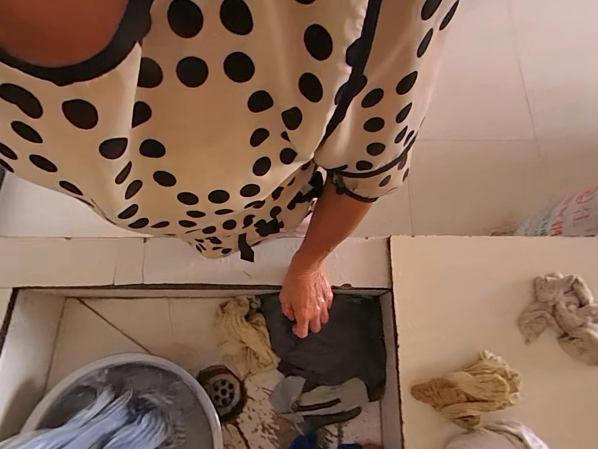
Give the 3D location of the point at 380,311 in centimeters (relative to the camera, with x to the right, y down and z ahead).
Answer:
(16.4, 17.5, 61.8)

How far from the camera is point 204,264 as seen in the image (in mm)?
577

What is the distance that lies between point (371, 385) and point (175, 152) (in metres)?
0.573

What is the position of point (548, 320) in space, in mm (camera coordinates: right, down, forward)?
(424, 163, 525)

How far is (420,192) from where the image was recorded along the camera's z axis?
144.7 cm

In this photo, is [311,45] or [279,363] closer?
[311,45]

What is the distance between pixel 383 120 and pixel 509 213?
53.16 inches

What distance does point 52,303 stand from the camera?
0.653m

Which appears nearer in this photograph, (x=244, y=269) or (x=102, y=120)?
(x=102, y=120)

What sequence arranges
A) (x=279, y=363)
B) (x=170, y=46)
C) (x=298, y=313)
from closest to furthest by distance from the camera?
(x=170, y=46), (x=298, y=313), (x=279, y=363)

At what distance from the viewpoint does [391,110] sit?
0.746 ft

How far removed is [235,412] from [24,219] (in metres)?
1.315

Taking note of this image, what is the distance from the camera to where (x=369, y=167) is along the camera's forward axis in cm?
28.9

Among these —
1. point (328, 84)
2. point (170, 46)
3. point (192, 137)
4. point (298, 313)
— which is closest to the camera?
point (170, 46)

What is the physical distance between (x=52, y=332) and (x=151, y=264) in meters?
0.304

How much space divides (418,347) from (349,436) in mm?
252

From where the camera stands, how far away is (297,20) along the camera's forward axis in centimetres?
15.2

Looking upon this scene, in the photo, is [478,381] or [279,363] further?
[279,363]

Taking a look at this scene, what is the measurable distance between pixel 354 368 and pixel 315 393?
93mm

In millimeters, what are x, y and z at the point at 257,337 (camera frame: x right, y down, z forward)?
(-78, 212, 580)

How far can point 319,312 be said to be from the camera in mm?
536

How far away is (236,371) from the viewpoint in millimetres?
641

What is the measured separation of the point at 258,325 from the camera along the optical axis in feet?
1.961
